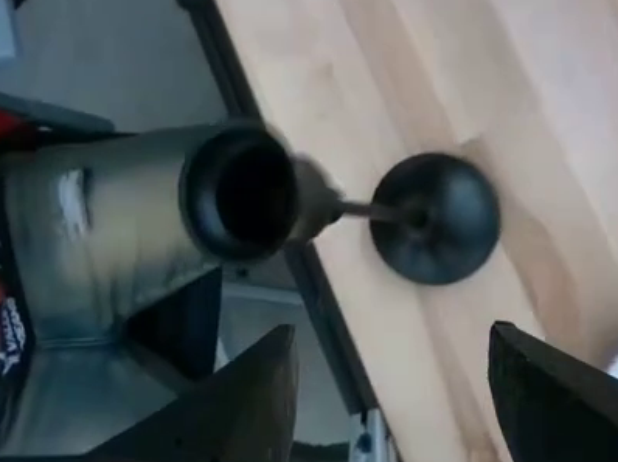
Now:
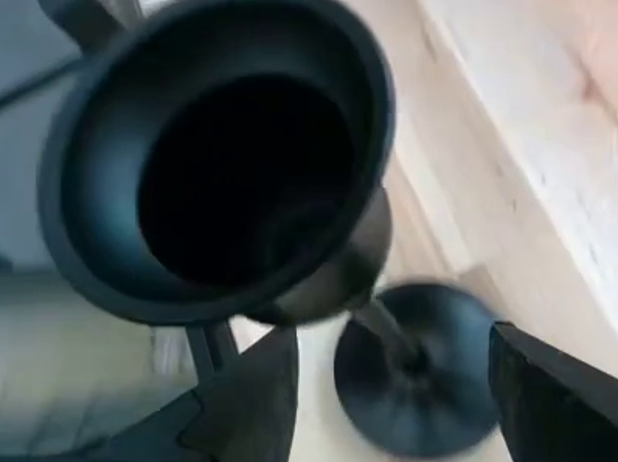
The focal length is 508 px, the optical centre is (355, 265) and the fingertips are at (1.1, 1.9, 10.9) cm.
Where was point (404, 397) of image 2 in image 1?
[419, 246]
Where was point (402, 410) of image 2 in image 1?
[419, 254]
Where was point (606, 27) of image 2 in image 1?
out of view
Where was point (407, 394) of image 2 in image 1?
[420, 243]
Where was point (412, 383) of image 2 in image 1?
[421, 235]
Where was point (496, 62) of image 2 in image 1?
out of view
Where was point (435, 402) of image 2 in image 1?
[441, 246]
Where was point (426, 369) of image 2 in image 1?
[428, 224]
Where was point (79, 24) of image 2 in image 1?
out of view
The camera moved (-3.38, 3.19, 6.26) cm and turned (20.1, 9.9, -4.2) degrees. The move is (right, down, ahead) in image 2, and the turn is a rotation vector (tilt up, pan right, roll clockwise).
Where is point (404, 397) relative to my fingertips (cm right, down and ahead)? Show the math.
In image 1: (419, 246)
Lens distortion: small
Corrected for the turn = (419, 246) rotated by (-20.1, -9.9, 4.2) degrees = (325, 431)
Parallax in x = 325 - 404 = -79 px
Pixels from centre = 325 - 355 = -30 px
Depth = (focal length · move right - pixels from centre · move ahead) / parallax = (508 · (-3.38) - (-30) · 6.26) / (-79) = (-1717.04 - (-187.8)) / (-79) = -1529.24 / (-79) = 19.4 cm
Right of the camera = (x - centre x) · depth / focal length = (404 - 355) · 19.4 / 508 = 1.9 cm
Down from the camera = (y - centre y) · depth / focal length = (397 - 265) · 19.4 / 508 = 5.0 cm
Offset = (right, down, depth) - fingertips = (1.9, 5.0, 19.4) - (1.1, 1.9, 10.9) = (0.8, 3.1, 8.5) cm
Between the fingers? no
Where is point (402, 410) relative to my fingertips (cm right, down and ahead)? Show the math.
In image 1: (419, 254)
Lens distortion: small
Corrected for the turn = (419, 254) rotated by (-20.1, -9.9, 4.2) degrees = (325, 440)
Parallax in x = 325 - 402 = -77 px
Pixels from centre = 325 - 355 = -30 px
Depth = (focal length · move right - pixels from centre · move ahead) / parallax = (508 · (-3.38) - (-30) · 6.26) / (-77) = (-1717.04 - (-187.8)) / (-77) = -1529.24 / (-77) = 19.9 cm
Right of the camera = (x - centre x) · depth / focal length = (402 - 355) · 19.9 / 508 = 1.8 cm
Down from the camera = (y - centre y) · depth / focal length = (410 - 265) · 19.9 / 508 = 5.7 cm
Offset = (right, down, depth) - fingertips = (1.8, 5.7, 19.9) - (1.1, 1.9, 10.9) = (0.7, 3.8, 9.0) cm
Between the fingers? no
